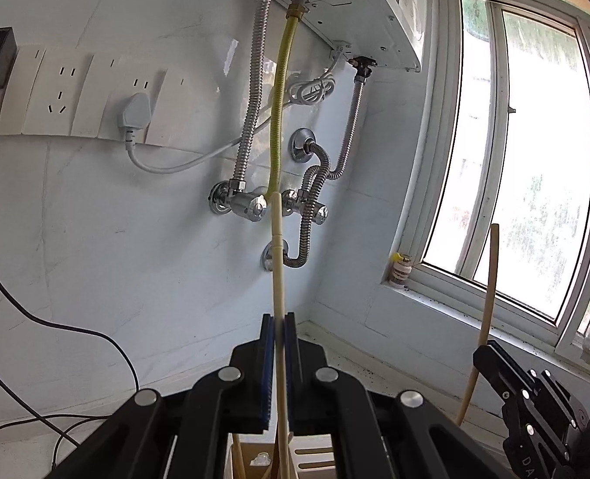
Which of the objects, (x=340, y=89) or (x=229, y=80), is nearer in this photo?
(x=229, y=80)

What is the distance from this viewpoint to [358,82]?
1.420 feet

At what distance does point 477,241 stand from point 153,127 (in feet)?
2.273

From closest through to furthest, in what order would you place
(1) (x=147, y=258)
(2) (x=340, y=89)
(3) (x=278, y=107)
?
(1) (x=147, y=258)
(3) (x=278, y=107)
(2) (x=340, y=89)

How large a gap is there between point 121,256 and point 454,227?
684mm

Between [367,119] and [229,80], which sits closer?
[229,80]

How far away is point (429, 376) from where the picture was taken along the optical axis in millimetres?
519

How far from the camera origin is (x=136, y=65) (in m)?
0.199

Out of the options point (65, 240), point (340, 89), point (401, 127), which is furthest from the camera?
point (401, 127)

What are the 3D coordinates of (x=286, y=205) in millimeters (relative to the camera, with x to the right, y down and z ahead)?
(-15, -59, 471)

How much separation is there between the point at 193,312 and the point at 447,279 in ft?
1.835

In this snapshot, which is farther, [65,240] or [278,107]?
[278,107]

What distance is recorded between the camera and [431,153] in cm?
57.5

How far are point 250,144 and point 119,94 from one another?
0.181 metres

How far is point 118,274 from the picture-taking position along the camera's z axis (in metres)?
0.271

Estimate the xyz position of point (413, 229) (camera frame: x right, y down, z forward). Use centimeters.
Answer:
(29.1, -2.8, 61.3)

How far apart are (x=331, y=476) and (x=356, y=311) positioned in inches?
18.89

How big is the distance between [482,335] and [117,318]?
0.387 meters

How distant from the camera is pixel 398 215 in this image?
1.882ft

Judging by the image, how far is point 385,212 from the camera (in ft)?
1.939

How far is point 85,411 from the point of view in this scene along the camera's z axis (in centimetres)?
24.2

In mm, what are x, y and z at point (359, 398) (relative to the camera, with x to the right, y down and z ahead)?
(18, 43, 63)

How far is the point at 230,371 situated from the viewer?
72mm
